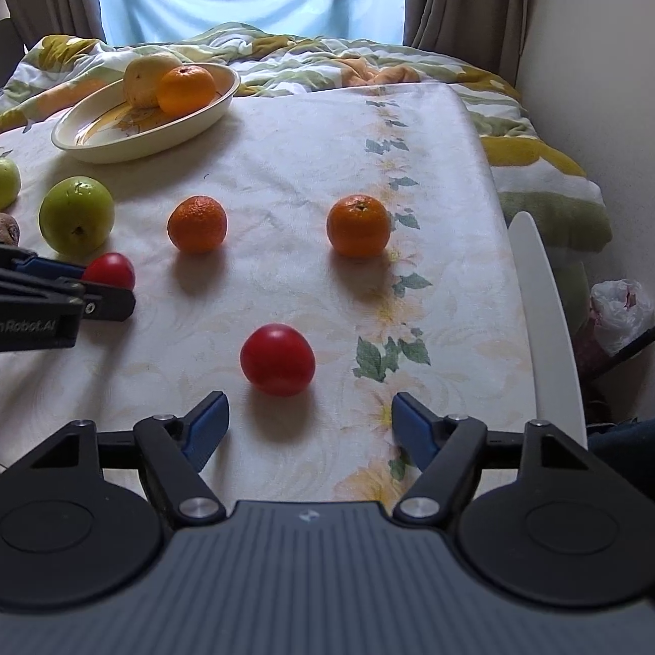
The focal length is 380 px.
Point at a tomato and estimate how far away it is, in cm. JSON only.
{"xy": [278, 362], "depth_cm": 15.3}
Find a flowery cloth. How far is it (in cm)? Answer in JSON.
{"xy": [427, 319], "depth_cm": 18.5}
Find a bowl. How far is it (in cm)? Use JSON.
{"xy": [102, 130], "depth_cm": 31.7}
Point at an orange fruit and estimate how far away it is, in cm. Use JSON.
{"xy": [197, 223], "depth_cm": 19.8}
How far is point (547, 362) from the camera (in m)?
0.147
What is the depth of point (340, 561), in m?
0.045
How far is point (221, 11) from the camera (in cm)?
114.2
